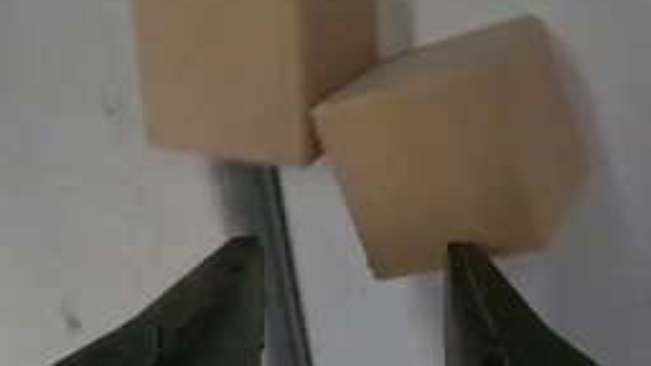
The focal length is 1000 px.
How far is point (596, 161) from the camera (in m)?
0.17
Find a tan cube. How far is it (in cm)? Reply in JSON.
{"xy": [453, 143], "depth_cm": 14.5}
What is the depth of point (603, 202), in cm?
16.9
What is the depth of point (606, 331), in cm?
17.7
